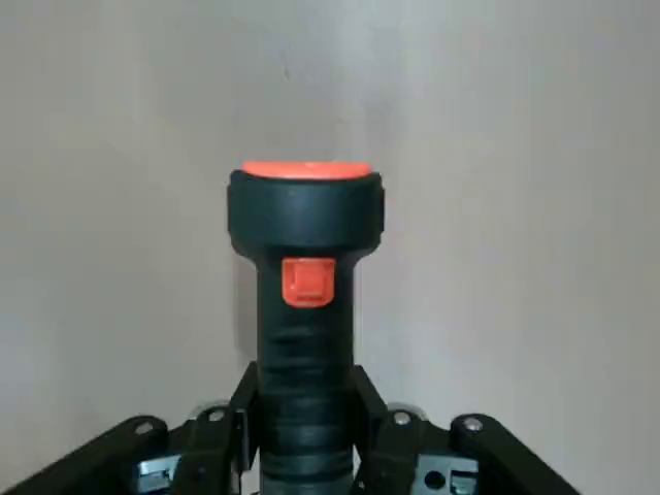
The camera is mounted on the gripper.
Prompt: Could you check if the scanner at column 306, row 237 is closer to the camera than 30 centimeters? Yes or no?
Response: Yes

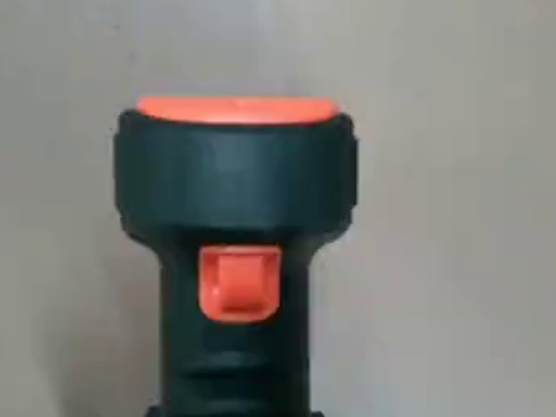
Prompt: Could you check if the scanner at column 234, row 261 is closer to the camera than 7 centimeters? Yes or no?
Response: No

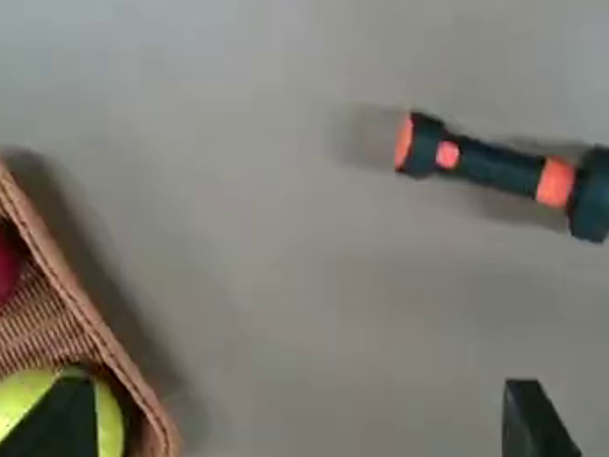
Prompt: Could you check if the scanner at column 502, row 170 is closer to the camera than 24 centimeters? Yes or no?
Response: No

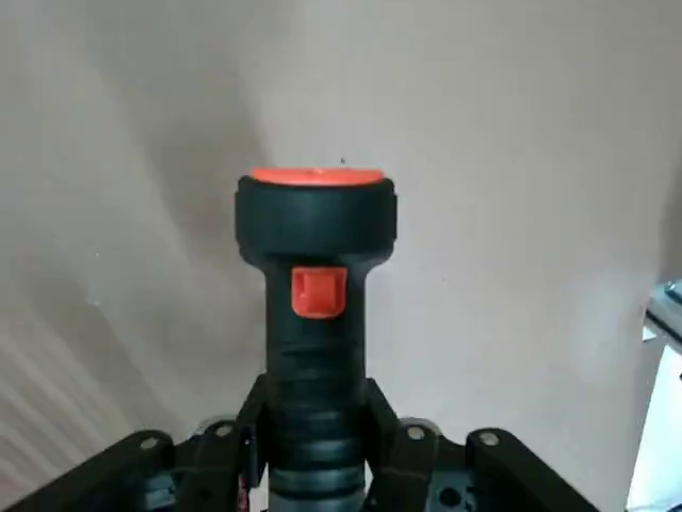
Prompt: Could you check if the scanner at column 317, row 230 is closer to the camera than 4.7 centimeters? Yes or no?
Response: No

